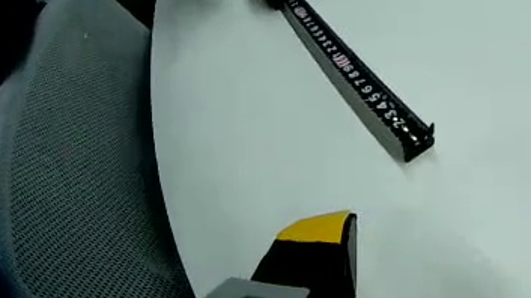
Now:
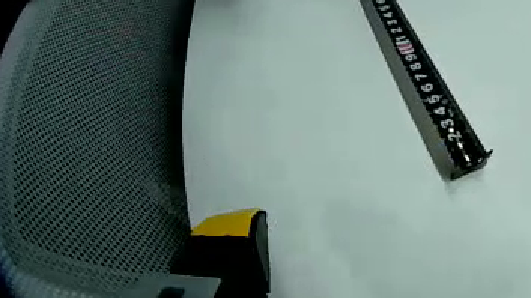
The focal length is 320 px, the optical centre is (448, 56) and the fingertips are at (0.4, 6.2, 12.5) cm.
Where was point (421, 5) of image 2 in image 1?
[352, 24]
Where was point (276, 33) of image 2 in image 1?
[228, 73]
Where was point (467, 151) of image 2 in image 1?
[412, 132]
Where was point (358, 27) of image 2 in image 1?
[298, 55]
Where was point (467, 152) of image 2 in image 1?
[413, 133]
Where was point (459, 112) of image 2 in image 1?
[399, 102]
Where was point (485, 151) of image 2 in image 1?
[427, 127]
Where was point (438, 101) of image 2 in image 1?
[379, 98]
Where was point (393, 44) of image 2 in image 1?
[331, 61]
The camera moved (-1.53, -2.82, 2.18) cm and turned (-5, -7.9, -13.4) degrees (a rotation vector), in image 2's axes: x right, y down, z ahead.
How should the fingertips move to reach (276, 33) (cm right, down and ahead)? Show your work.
In image 1: (228, 73)
Lens distortion: too large to triangulate
Depth by eye: about 24.4 cm
Right of the camera: about -14.7 cm
Down from the camera: about -2.0 cm
Offset = (right, down, depth) - fingertips = (-14.7, -2.0, 24.4) - (0.4, 6.2, 12.5) = (-15.1, -8.2, 11.9) cm
Is that point where the fingertips would close? no
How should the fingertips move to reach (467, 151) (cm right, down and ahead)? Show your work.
In image 1: (412, 132)
Lens distortion: small
Corrected for the turn = (412, 132) rotated by (5, 7.9, 13.4) degrees = (443, 98)
Disparity in y = 98 - 151 = -53 px
Pixels from centre = 98 - 56 = 42 px
Depth = (focal length * move down - pixels from centre * move ahead) / disparity = (320 * (-2.82) - 42 * 2.18) / (-53) = (-902.4 - 91.56) / (-53) = -993.96 / (-53) = 18.8 cm
Right of the camera = (x - centre x) * depth / focal length = (467 - 448) * 18.8 / 320 = 1.1 cm
Down from the camera = (y - centre y) * depth / focal length = (151 - 56) * 18.8 / 320 = 5.6 cm
Offset = (right, down, depth) - fingertips = (1.1, 5.6, 18.8) - (0.4, 6.2, 12.5) = (0.7, -0.6, 6.3) cm
Is that point where the fingertips would close? no
